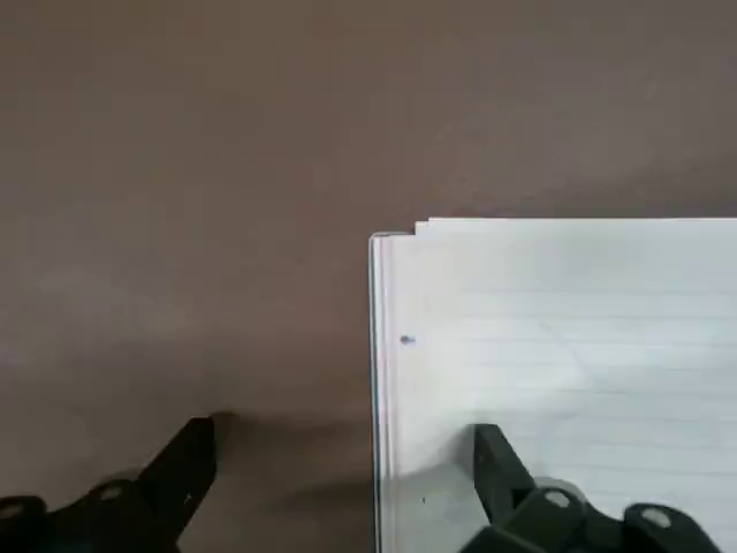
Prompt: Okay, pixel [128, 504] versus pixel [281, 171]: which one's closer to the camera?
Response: pixel [128, 504]

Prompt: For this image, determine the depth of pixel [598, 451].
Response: roughly 5.6 in

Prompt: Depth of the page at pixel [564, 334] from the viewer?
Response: roughly 5.6 in

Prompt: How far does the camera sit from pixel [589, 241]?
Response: roughly 5.6 in

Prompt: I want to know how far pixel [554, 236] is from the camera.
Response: roughly 5.6 in

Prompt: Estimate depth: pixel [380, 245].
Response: roughly 5.8 in

